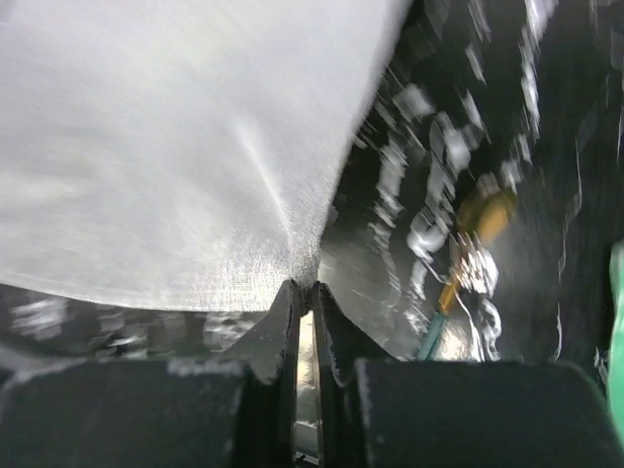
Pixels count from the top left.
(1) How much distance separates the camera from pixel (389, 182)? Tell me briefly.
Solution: The distance from the camera to pixel (389, 182) is 32.9 centimeters.
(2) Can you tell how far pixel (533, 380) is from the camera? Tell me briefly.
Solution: The z-distance from the camera to pixel (533, 380) is 3.3 centimeters.
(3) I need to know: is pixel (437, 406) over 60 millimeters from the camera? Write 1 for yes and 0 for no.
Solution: 0
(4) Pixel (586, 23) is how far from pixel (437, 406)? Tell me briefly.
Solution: A string stretched from pixel (437, 406) to pixel (586, 23) would measure 34.6 centimeters.
